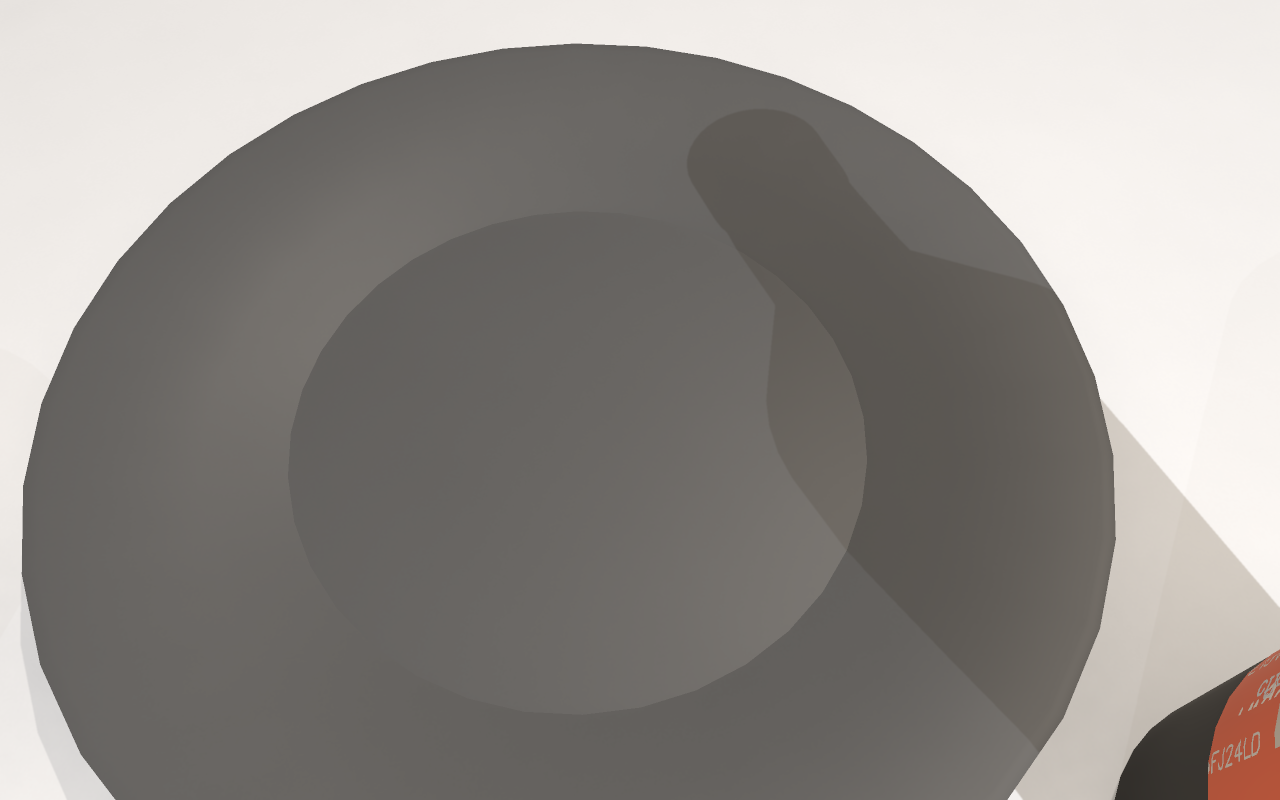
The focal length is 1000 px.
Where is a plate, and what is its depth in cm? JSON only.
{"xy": [570, 457], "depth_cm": 24.4}
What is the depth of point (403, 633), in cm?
22.0
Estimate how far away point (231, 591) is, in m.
0.22
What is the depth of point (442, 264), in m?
0.28
